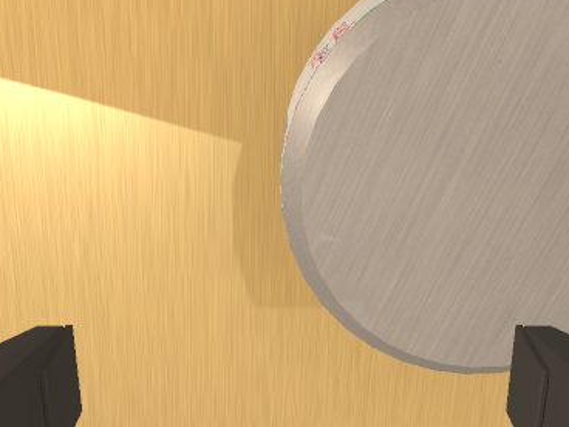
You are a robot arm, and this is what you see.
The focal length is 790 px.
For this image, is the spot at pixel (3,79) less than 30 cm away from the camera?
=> yes
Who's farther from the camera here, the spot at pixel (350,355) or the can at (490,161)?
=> spot at pixel (350,355)
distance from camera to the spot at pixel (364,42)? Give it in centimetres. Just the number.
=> 14.5
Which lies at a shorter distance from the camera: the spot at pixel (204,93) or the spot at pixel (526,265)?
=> spot at pixel (526,265)
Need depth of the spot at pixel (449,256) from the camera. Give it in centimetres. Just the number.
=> 15.7
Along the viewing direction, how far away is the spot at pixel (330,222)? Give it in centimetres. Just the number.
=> 15.5
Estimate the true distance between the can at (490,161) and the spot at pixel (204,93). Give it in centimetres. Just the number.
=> 6.8
